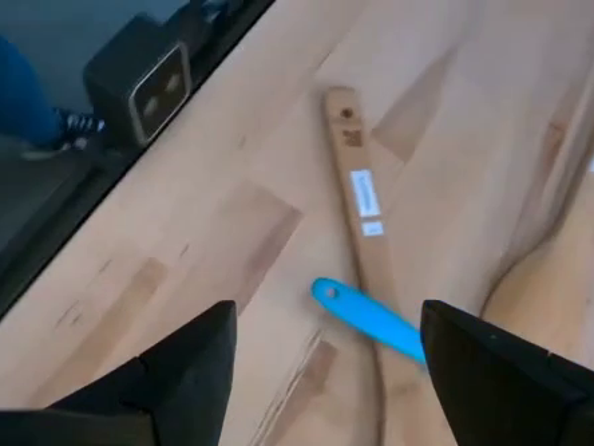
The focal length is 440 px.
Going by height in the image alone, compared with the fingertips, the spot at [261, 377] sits lower.
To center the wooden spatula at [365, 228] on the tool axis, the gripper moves 3.0 centimetres to the right and 2.5 centimetres down.
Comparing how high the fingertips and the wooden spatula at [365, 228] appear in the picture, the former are lower.
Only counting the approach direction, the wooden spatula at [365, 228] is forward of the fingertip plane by 14.1 centimetres.
